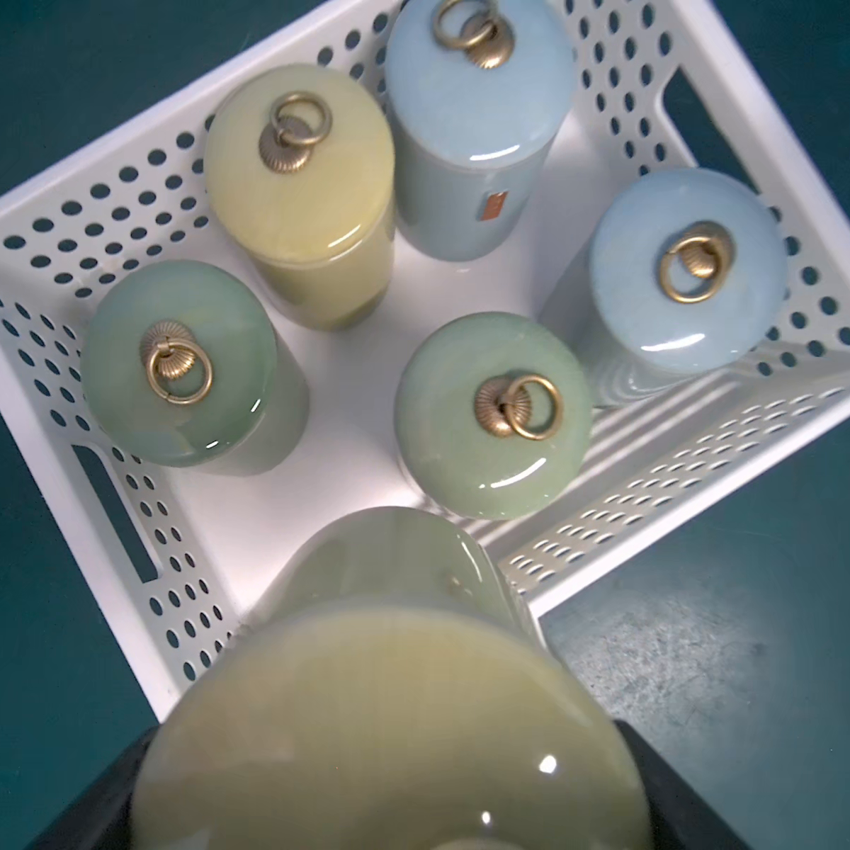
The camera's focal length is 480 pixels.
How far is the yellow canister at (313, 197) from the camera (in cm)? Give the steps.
Physical span ≈ 7.2 cm
Edges: (210, 197), (392, 197)
Span in pixels = 392 - 210 = 182 px
Depth = focal length · physical span / span in pixels = 480 · 7.2 / 182 = 19.0 cm
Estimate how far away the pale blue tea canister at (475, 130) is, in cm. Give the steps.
Physical span ≈ 6.6 cm
Edges: (394, 130), (557, 130)
Span in pixels = 557 - 394 = 163 px
Depth = focal length · physical span / span in pixels = 480 · 6.6 / 163 = 19.4 cm
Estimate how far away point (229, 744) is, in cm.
6.4
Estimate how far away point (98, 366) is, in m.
0.18
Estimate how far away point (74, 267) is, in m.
0.24
